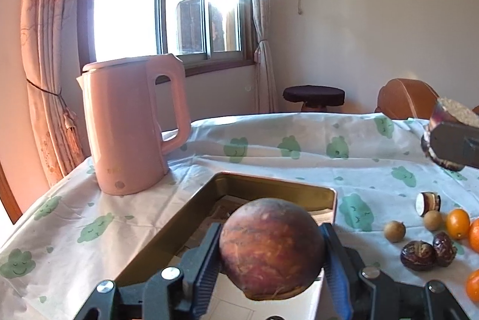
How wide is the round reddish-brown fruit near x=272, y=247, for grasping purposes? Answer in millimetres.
44 mm.

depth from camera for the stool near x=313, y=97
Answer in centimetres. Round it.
196 cm.

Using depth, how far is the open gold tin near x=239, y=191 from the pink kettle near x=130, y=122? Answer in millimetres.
199 mm.

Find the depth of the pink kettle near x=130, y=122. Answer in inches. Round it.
12 in.

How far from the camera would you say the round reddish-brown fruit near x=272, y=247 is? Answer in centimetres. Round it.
8 cm.

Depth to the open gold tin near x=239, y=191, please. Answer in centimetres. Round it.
29 cm.

